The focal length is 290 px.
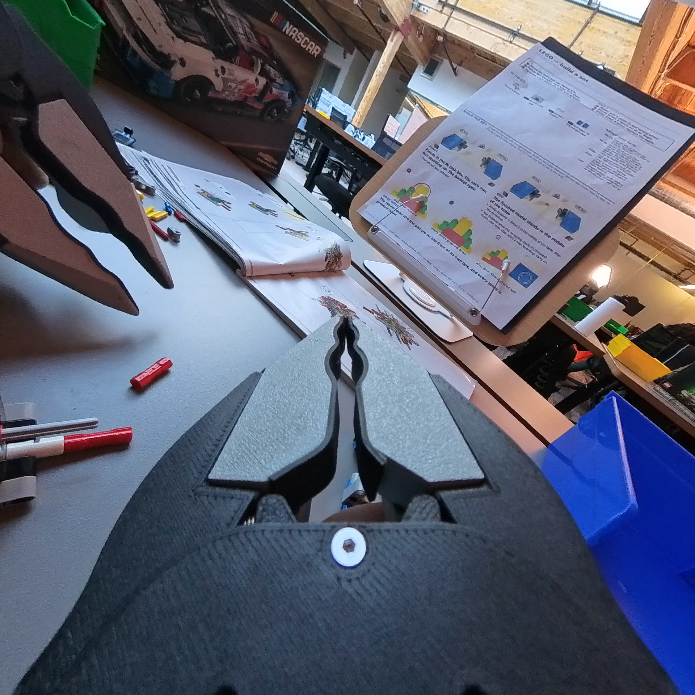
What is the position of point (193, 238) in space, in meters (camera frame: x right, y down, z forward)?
(-0.163, -0.116, 0.310)

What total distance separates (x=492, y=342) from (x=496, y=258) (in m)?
0.120

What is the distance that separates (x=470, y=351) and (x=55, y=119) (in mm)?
519

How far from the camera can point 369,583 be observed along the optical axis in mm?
46

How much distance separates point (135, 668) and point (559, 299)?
0.487 meters

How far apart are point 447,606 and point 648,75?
5.496 meters

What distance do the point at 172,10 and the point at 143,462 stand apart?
0.751 meters

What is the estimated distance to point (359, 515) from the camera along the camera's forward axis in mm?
163

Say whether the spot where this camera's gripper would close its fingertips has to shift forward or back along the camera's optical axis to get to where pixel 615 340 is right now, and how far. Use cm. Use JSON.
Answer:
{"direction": "forward", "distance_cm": 149.7}

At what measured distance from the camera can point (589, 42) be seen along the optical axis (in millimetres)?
4247

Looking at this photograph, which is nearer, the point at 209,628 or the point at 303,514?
the point at 209,628

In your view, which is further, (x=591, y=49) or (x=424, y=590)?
(x=591, y=49)

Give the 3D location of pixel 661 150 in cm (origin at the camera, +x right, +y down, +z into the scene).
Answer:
(45.1, -28.4, 41.9)

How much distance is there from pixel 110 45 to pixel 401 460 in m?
0.826

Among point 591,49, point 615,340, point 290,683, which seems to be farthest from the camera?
point 591,49

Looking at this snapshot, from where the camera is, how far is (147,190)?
1.065 ft

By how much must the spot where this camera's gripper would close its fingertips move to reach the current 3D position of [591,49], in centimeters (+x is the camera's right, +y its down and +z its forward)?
(355.4, -431.9, 409.1)

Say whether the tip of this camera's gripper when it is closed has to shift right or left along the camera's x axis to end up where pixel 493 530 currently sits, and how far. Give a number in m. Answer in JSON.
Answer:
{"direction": "right", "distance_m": 0.028}

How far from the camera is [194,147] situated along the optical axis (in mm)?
530

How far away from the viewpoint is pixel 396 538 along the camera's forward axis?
5.1cm

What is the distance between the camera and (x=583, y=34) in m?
4.270

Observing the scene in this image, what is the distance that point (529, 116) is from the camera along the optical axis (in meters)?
0.448

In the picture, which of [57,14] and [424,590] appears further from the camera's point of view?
[57,14]

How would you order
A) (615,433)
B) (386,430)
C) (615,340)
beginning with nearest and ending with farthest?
1. (386,430)
2. (615,433)
3. (615,340)

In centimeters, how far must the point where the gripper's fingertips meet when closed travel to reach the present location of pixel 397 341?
22.9

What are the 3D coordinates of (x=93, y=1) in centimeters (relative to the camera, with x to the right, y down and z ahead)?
(-41.2, -56.2, 47.4)

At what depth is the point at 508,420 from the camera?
0.386 m
